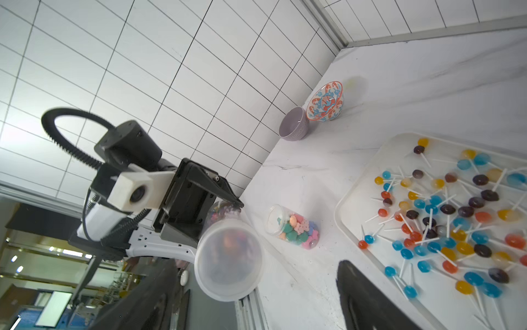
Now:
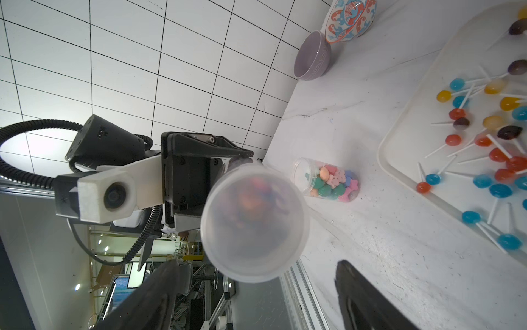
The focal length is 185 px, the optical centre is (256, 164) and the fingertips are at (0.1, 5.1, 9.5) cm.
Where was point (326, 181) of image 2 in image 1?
[293, 228]
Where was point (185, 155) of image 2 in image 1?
[194, 183]
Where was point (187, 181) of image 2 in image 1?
[185, 201]
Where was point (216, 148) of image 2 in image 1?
[220, 187]
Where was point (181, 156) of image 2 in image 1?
[190, 182]
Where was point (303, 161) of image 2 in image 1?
[277, 207]
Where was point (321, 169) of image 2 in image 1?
[291, 216]
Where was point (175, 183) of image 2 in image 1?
[177, 199]
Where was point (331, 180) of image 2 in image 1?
[297, 227]
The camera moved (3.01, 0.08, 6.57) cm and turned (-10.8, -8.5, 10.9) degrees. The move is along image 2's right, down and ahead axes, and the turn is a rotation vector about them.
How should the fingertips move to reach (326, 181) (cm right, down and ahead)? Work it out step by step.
Same point in image 1: (293, 228)
Lens distortion: small
Corrected for the turn = (293, 228) rotated by (10.8, 8.5, -10.9) degrees = (329, 182)
Shift in x = 329 − 326 = 3 px, too small to triangulate
Depth ≈ 32.8 cm
Right of the camera ≈ 12.5 cm
Down from the camera ≈ 2.8 cm
Offset = (right, down, depth) − fingertips = (12.5, 2.8, 32.8) − (0.1, 5.1, 9.5) = (12.4, -2.3, 23.3) cm
Between the fingers? no
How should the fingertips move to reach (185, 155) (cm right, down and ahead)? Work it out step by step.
Same point in image 1: (194, 183)
Lens distortion: small
Corrected for the turn = (194, 183) rotated by (10.8, 8.5, -10.9) degrees = (225, 156)
Shift in x = 225 − 185 = 40 px
Pixels from centre = 225 − 256 = -31 px
Depth = (focal length × move right − pixels from centre × move ahead) / shift = (185 × 3.01 − (-31) × 6.57) / 40 = (556.85 − (-203.67)) / 40 = 760.52 / 40 = 19.0 cm
Right of the camera = (x − centre x) × depth / focal length = (185 − 256) × 19.0 / 185 = -7.3 cm
Down from the camera = (y − centre y) × depth / focal length = (155 − 164) × 19.0 / 185 = -0.9 cm
Offset = (right, down, depth) − fingertips = (-7.3, -0.9, 19.0) − (0.1, 5.1, 9.5) = (-7.4, -6.0, 9.5) cm
Between the fingers? no
